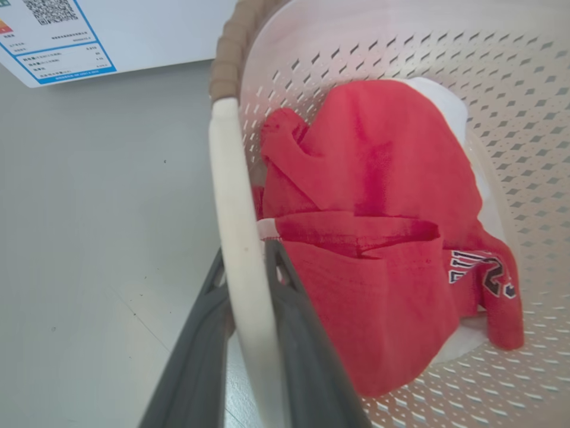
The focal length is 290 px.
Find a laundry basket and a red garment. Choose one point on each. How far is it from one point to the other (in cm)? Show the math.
Laundry basket: pixel (533, 58), depth ≈ 19.7 cm
Red garment: pixel (372, 165), depth ≈ 18.8 cm
Gap in the image plane ≈ 14.9 cm
Depth gap = 19.7 − 18.8 = 0.9 cm
Total distance = √(gap in the image plane² + depth gap²) = √(14.9² + 0.9²) = 14.9 cm
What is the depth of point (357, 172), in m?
0.185
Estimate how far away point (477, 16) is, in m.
0.177
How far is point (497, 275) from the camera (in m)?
0.206
